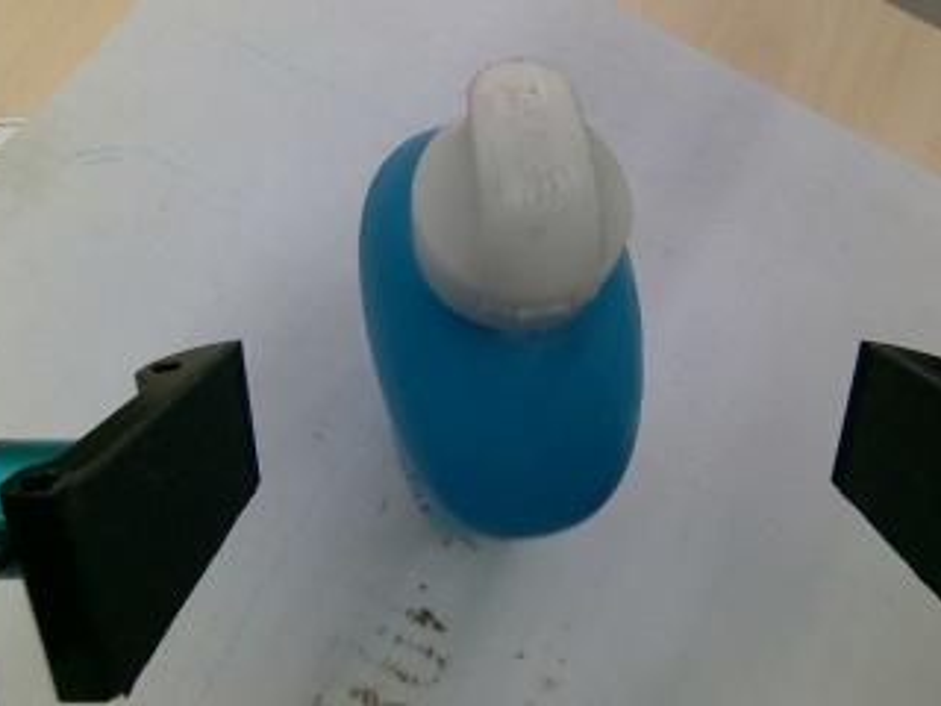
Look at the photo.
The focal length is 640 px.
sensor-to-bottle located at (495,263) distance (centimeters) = 9
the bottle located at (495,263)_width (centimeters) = 5
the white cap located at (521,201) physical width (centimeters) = 3
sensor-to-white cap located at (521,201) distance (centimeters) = 8
